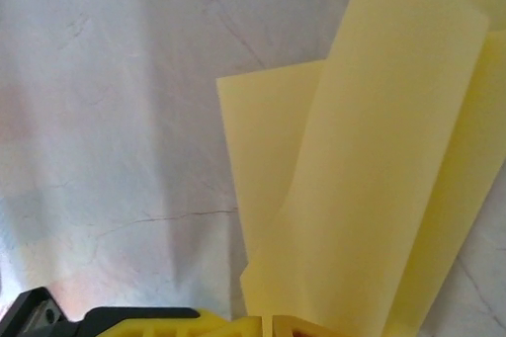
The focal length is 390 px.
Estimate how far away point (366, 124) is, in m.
0.081
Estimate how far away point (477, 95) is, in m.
0.068
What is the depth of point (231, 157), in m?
0.117
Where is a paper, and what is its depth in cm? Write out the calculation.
Location: (349, 231)
Edges: (248, 75), (485, 194)
Size in the image = √((485 - 248)² + (194 - 75)²) = 265 px
True size ≈ 6.2 cm
Depth = focal length · true size / size in the image = 390 · 6.2 / 265 = 9.1 cm
